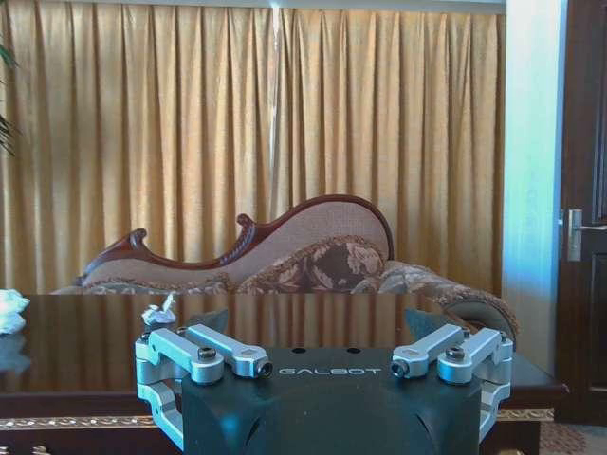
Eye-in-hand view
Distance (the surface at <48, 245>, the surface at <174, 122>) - 3.9 ft
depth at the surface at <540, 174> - 6.2 ft
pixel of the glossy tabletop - <285, 328>
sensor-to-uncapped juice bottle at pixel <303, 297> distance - not in the image
